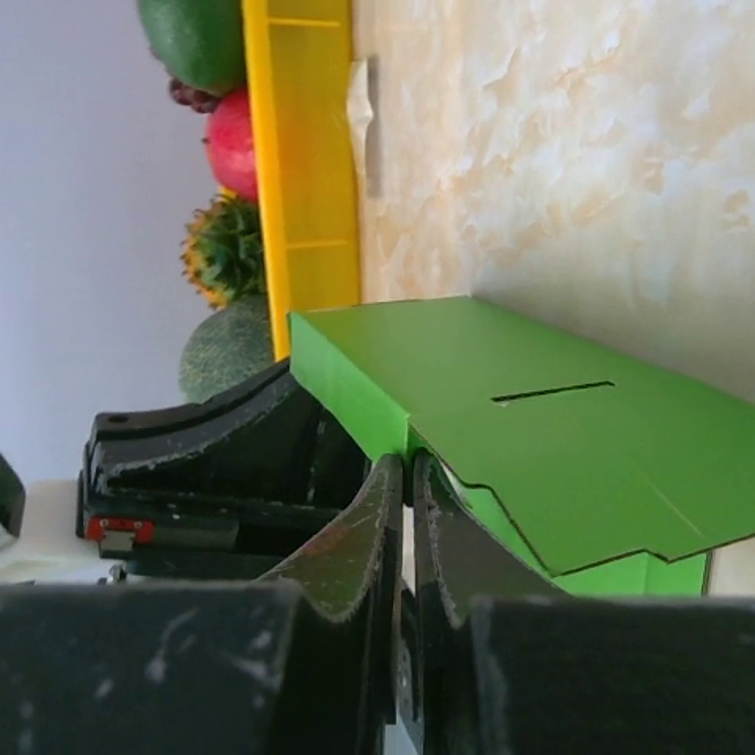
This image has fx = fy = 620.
(1) Am I, at my fingertips, closer than 70 cm to the yellow tray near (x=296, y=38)?
Solution: yes
